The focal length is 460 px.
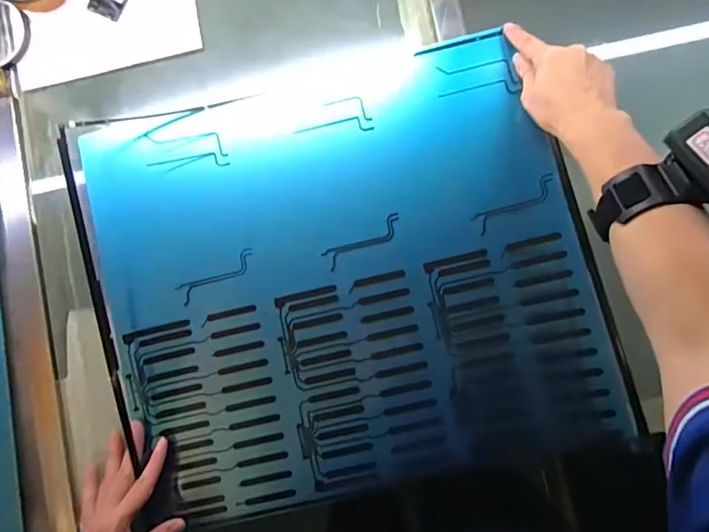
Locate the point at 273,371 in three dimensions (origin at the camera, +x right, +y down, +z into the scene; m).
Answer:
(-0.085, 0.111, 0.486)

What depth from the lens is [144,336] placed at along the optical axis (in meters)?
0.490

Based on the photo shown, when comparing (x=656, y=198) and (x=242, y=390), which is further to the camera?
(x=242, y=390)

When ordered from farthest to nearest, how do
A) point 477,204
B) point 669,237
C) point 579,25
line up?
point 579,25
point 477,204
point 669,237

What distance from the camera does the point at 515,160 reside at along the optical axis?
46.5cm

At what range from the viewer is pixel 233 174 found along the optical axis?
0.494m

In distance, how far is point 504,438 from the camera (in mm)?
456

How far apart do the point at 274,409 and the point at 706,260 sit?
1.300ft

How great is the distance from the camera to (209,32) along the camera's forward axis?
509mm

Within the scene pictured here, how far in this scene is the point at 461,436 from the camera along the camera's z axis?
46.4cm

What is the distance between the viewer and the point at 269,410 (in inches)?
19.11

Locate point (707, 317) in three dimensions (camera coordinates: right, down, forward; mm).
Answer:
(214, 31, 278)

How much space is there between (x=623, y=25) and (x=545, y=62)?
0.647ft

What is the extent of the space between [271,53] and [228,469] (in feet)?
1.491

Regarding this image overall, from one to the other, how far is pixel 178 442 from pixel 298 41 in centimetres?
45.7

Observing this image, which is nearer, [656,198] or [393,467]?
[656,198]

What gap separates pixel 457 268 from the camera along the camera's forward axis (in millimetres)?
474

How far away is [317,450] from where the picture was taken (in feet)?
1.572

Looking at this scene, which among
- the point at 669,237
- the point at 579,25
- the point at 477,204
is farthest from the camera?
the point at 579,25

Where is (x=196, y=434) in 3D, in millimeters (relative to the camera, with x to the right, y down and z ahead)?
(-168, 178, 491)

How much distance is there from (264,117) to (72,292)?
29.1 cm

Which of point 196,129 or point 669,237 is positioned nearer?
point 669,237

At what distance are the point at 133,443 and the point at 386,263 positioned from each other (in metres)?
0.323
